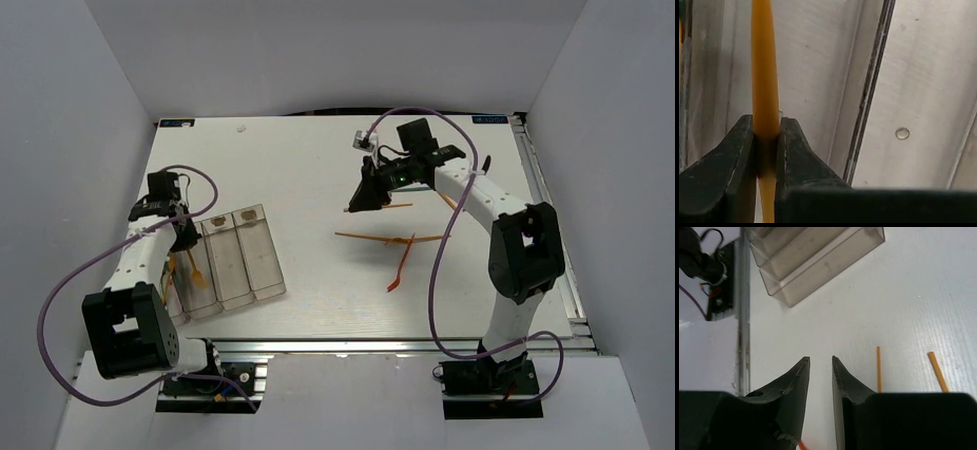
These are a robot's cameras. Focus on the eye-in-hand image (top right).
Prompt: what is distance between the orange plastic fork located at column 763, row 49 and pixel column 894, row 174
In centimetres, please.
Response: around 16.4cm

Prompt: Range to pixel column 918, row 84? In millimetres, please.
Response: around 232mm

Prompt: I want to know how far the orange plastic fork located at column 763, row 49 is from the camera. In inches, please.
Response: around 4.7in

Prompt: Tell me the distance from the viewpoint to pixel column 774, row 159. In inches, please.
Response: around 5.2in

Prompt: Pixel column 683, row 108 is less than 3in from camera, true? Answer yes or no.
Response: no

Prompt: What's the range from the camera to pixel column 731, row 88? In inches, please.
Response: around 9.0in

